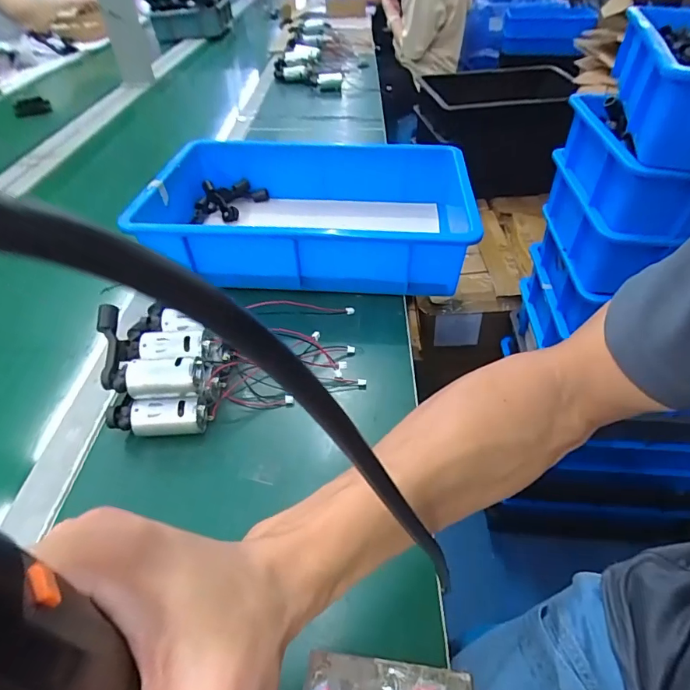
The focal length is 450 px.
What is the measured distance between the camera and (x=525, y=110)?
113.6 centimetres

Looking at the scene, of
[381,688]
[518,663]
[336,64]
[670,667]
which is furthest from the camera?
[336,64]

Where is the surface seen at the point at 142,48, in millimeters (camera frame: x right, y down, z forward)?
(-522, -766, 1169)

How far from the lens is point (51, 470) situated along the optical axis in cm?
39.8

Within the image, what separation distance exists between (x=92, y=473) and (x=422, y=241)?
1.242 feet

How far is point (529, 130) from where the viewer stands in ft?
3.78

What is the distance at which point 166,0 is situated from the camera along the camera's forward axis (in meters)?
1.62

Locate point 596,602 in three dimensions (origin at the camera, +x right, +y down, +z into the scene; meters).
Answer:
(0.218, 0.223, 0.391)

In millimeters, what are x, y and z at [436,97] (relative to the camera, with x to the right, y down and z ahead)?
(234, -633, 1158)

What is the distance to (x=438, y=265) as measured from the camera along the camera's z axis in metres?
0.51

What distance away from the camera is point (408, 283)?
539 mm

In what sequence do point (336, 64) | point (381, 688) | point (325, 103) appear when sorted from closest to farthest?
point (381, 688) < point (325, 103) < point (336, 64)

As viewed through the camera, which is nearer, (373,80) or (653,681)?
(653,681)

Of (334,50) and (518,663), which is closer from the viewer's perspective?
(518,663)

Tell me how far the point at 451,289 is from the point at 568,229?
0.24 m

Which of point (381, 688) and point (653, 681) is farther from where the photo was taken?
point (653, 681)

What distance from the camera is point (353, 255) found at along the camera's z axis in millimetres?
514

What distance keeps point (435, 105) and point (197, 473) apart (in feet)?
3.69

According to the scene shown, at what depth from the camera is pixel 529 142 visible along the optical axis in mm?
1181

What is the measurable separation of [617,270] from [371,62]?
3.836 ft

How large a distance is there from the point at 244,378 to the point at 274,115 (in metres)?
0.87

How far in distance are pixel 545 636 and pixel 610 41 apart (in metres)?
1.45

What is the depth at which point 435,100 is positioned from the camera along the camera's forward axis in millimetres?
1160
